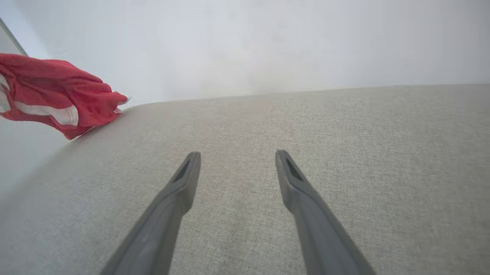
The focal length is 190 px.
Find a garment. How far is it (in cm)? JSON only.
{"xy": [53, 94], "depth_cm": 34.4}
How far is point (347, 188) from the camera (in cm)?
15.4
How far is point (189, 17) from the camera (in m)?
0.496
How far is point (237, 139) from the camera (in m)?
0.244
